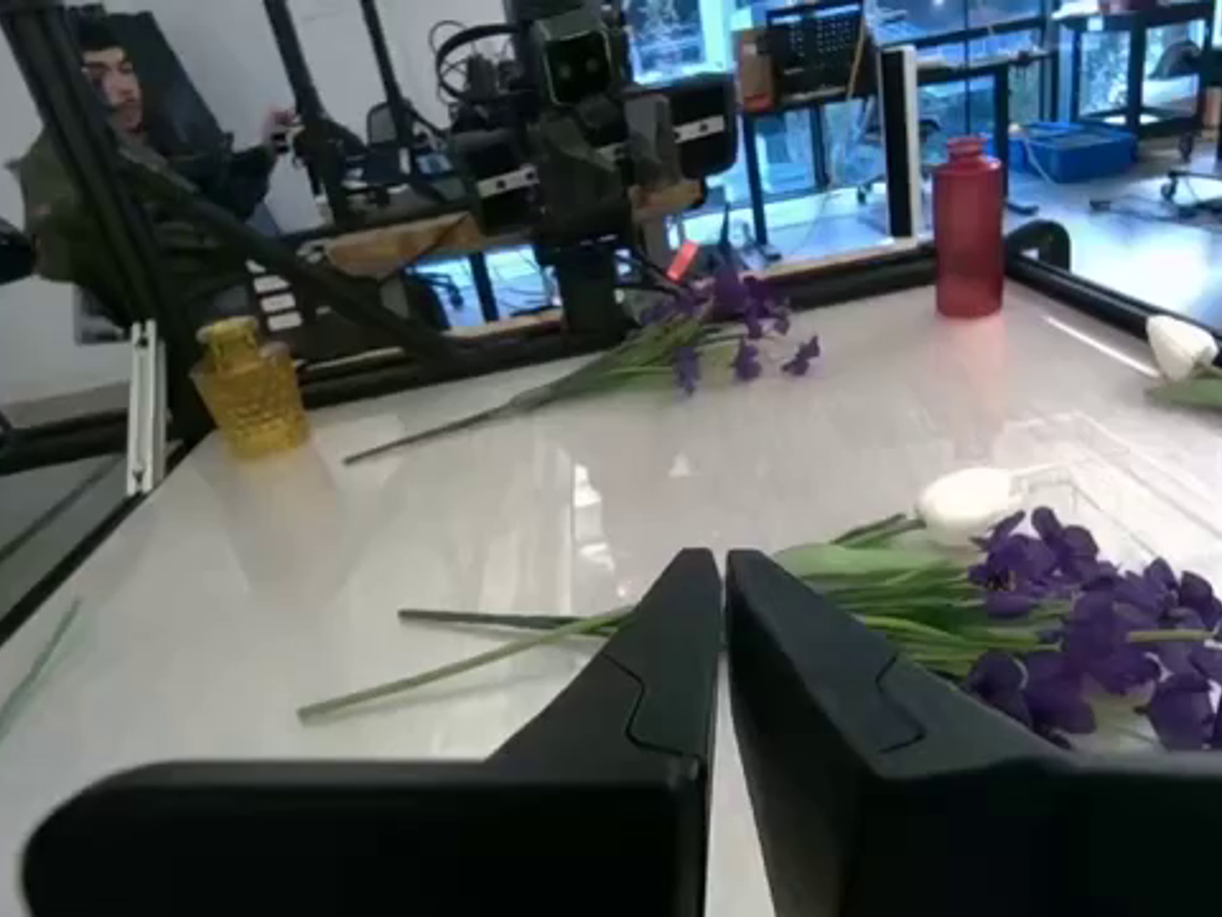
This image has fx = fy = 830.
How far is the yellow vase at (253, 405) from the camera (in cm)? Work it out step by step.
True span ≈ 10.6 cm
Edges: (225, 319), (269, 452)
Apparent span = sqrt((269 - 225)^2 + (452 - 319)^2) = 140 px
Distance from the camera = focal length * true span / apparent span = 830 * 10.6 / 140 = 62.8 cm
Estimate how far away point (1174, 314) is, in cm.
53.0
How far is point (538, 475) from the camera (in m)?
0.54
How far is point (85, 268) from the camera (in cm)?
67.6
